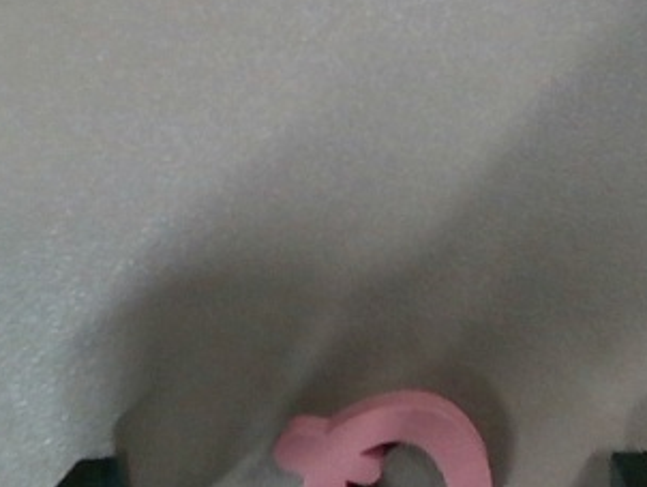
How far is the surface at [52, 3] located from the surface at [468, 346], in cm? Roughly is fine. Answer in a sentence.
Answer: Going straight from the surface at [52, 3] to the surface at [468, 346] covers 9 cm.
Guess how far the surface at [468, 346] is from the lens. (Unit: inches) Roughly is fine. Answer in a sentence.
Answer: Along the camera's viewing axis, the surface at [468, 346] is 6 in out.
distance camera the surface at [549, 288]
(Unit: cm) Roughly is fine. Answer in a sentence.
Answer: The camera is separated from the surface at [549, 288] by 14 cm.
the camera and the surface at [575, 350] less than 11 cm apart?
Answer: No
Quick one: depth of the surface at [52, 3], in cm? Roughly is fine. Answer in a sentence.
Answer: The surface at [52, 3] is at a depth of 15 cm.
